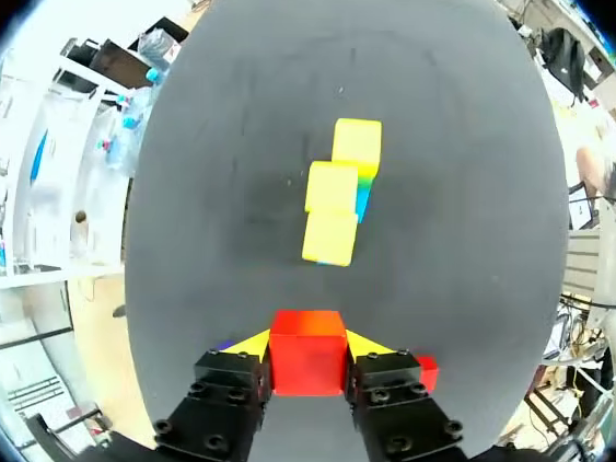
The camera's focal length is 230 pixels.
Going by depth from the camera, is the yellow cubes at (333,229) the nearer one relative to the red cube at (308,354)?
No.
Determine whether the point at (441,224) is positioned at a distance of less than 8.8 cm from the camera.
No.
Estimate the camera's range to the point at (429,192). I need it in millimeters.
Approx. 212 mm.
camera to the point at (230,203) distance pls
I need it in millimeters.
Approx. 259 mm.
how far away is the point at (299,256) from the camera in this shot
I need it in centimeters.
Approx. 24 cm.
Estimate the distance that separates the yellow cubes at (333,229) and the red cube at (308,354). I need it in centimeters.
Approx. 8 cm.
